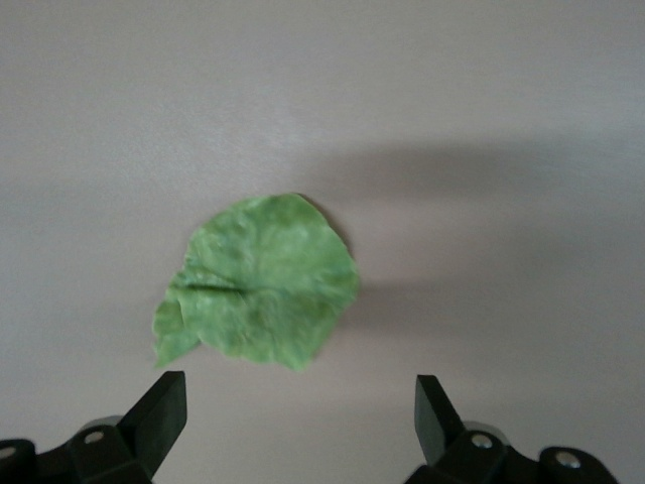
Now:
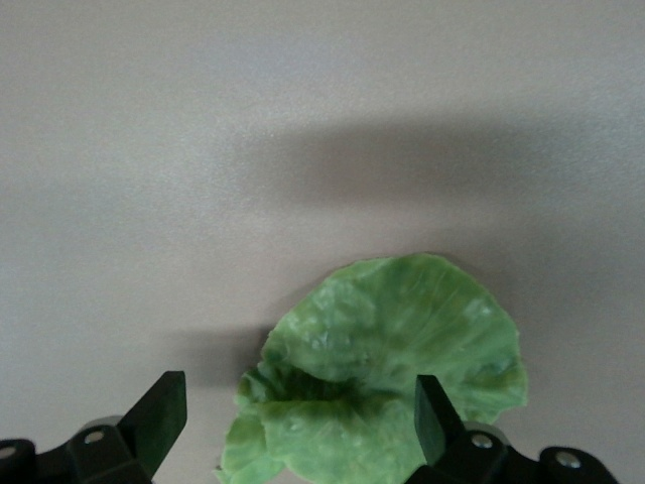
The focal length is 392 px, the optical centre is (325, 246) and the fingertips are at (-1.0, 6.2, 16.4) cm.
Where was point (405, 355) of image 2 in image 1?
[274, 260]
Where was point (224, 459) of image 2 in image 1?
[153, 325]
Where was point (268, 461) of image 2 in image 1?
[187, 335]
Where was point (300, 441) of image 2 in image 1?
[206, 318]
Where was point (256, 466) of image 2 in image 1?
[179, 338]
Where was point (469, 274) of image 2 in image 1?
[314, 207]
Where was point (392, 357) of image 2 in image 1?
[266, 261]
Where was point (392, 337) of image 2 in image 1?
[266, 247]
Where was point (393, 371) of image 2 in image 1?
[267, 272]
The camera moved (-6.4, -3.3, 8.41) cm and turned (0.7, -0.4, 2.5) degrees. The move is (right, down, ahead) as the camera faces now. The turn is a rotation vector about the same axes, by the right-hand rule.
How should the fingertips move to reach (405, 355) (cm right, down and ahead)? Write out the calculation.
Match in image 1: (274, 260)
Lens distortion: small
Corrected for the turn = (274, 260) rotated by (-0.7, 0.4, -2.5) degrees = (278, 267)
Shift in x = 278 - 405 = -127 px
Pixels from centre = 278 - 325 = -47 px
Depth = (focal length · move right - pixels from centre · move ahead) / shift = (392 · (-6.4) - (-47) · 8.41) / (-127) = (-2508.8 - (-395.27)) / (-127) = -2113.53 / (-127) = 16.6 cm
Right of the camera = (x - centre x) · depth / focal length = (405 - 325) · 16.6 / 392 = 3.4 cm
Down from the camera = (y - centre y) · depth / focal length = (355 - 246) · 16.6 / 392 = 4.6 cm
Offset = (right, down, depth) - fingertips = (3.4, 4.6, 16.6) - (-1.0, 6.2, 16.4) = (4.4, -1.6, 0.2) cm
Between the fingers? maybe
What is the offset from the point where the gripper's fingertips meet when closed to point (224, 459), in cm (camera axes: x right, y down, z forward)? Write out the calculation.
Match in image 1: (153, 325)
Lens distortion: small
Corrected for the turn = (153, 325) rotated by (-0.7, 0.4, -2.5) degrees = (160, 337)
Shift in y = 337 - 459 = -122 px
Pixels from centre = 337 - 246 = 91 px
Depth = (focal length · move down - pixels from centre · move ahead) / shift = (392 · (-3.3) - 91 · 8.41) / (-122) = (-1293.6 - 765.31) / (-122) = -2058.91 / (-122) = 16.9 cm
Right of the camera = (x - centre x) · depth / focal length = (224 - 325) · 16.9 / 392 = -4.4 cm
Down from the camera = (y - centre y) · depth / focal length = (459 - 246) · 16.9 / 392 = 9.2 cm
Offset = (right, down, depth) - fingertips = (-4.4, 9.2, 16.9) - (-1.0, 6.2, 16.4) = (-3.4, 3.0, 0.5) cm
Between the fingers? no
